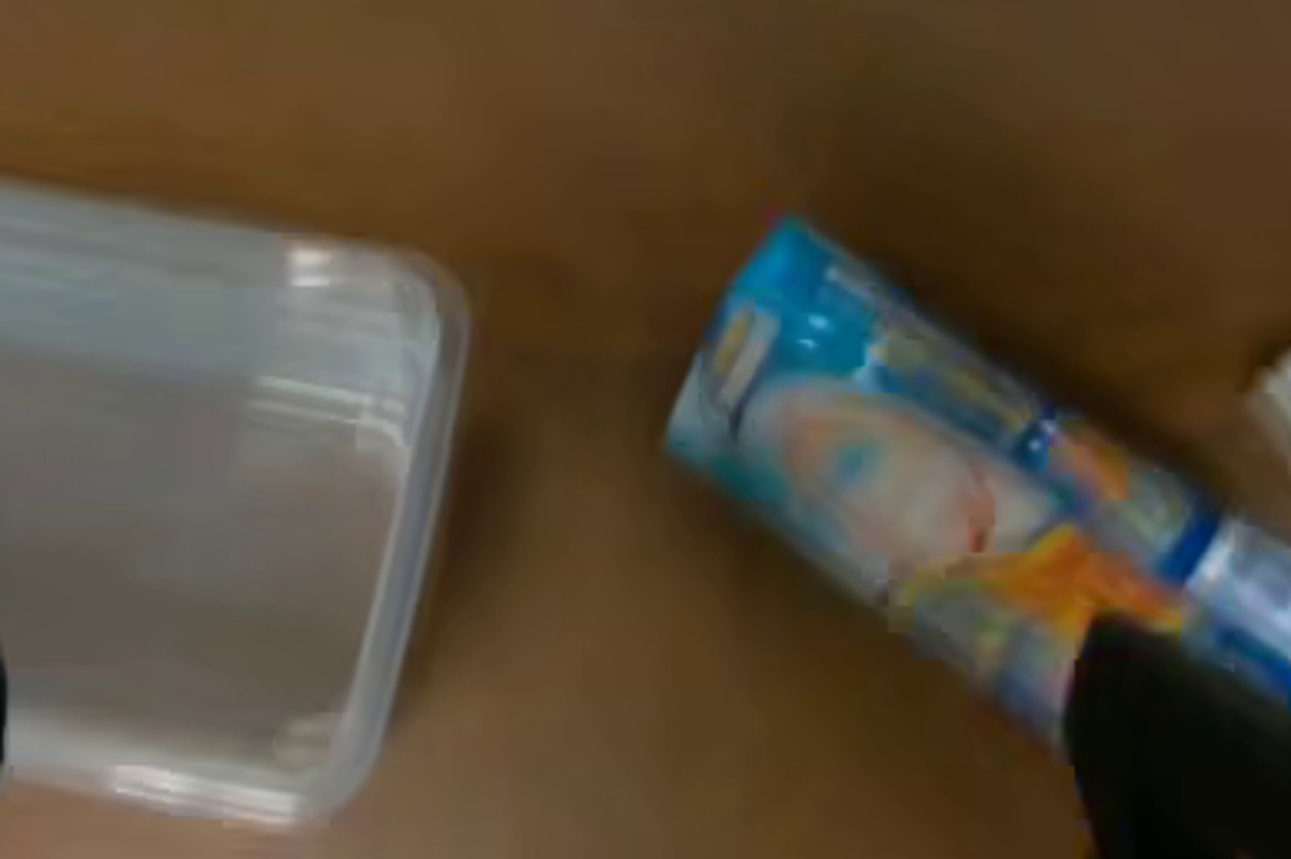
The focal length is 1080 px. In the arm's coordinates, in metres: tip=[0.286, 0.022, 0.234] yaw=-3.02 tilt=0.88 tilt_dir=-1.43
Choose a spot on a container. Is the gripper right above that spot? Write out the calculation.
Container: at (88, 404)
Spot straight below the gripper: (549, 783)
Gap right in the image ≈ -0.153 m
Gap up in the image ≈ 0.114 m
Image right, in the arm's axes = (cos(yaw), sin(yaw)) = (cos(-3.02), sin(-3.02)) = (-0.993, -0.121)
Image up, in the arm's axes = (-sin(yaw), cos(yaw)) = (0.121, -0.993)
Move = gap right × image right + gap up × image up = -0.153 × (-0.993, -0.121) + 0.114 × (0.121, -0.993) = (0.166, -0.095) m
Goal = tip + move = (0.286, 0.022) + (0.166, -0.095) = (0.452, -0.073) m
Distance to move = √(0.166² + (-0.095)²) = 0.191 m
Lined up (within 0.02 m)? 0.191 ≥ 0.02, so no
